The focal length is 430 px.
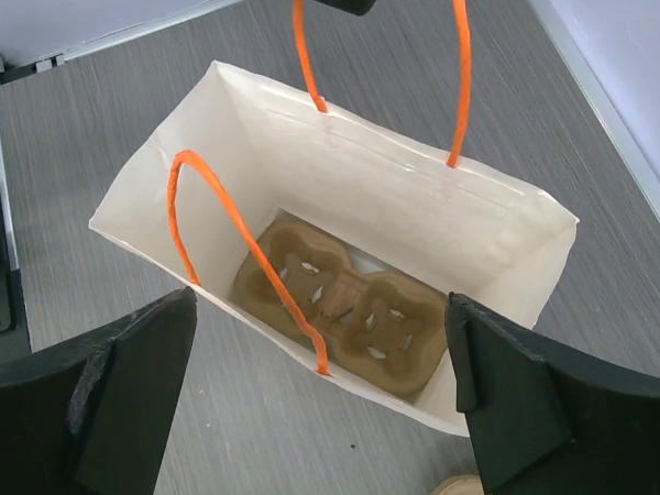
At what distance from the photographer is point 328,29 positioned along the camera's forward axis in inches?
22.03

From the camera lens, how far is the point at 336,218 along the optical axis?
413 millimetres

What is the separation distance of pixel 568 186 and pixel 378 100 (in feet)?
0.786

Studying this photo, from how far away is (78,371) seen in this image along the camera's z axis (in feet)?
0.261

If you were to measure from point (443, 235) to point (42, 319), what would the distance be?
45.2 cm

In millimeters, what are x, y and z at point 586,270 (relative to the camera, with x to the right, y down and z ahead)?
(274, 24, 458)

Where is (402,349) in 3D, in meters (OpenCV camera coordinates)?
(0.071, 0.101, 0.426)

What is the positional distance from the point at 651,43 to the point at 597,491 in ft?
1.792

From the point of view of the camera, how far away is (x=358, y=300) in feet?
1.437

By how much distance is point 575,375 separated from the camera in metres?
0.076

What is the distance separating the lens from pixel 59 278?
49.4 cm

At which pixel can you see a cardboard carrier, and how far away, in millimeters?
(341,306), 437 millimeters

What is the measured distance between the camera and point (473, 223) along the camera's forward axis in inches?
11.11

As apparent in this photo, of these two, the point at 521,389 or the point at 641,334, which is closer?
the point at 521,389

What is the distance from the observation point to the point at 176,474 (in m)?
0.431

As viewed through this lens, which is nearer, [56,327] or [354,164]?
[354,164]

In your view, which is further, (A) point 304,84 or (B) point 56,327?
(A) point 304,84

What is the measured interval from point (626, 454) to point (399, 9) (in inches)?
23.88
